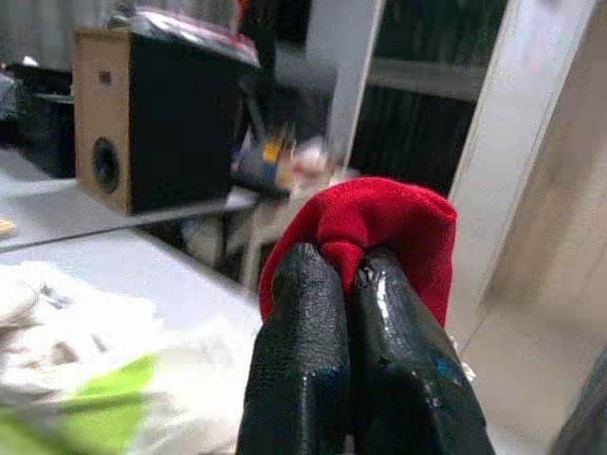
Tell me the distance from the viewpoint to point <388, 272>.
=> Approx. 77 millimetres
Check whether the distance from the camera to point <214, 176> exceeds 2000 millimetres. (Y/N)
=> N
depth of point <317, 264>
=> Approx. 77 millimetres
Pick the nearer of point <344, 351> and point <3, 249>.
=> Point <344, 351>
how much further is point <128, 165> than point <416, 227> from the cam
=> Approx. 684 millimetres
